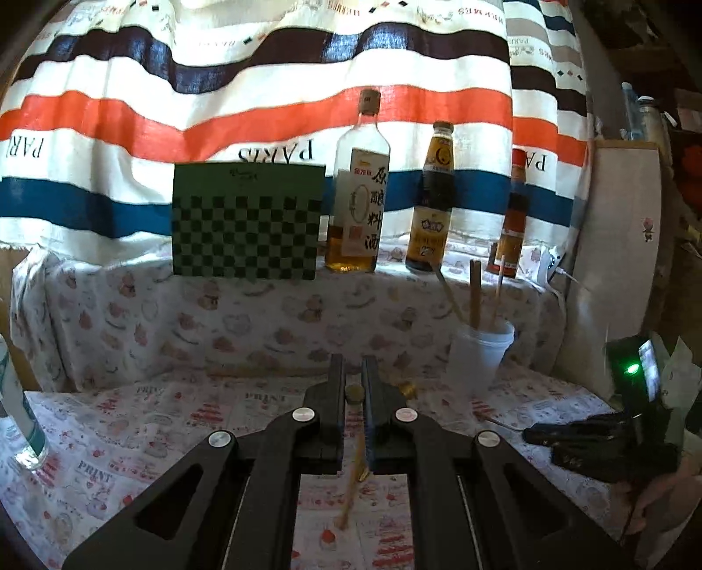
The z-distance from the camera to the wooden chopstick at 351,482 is 20.1 centimeters.
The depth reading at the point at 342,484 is 20.0 centimeters.
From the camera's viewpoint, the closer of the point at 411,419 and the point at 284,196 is the point at 411,419.
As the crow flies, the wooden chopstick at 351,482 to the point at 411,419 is 18.6 centimeters.
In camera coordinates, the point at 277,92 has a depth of 29.0 centimeters.
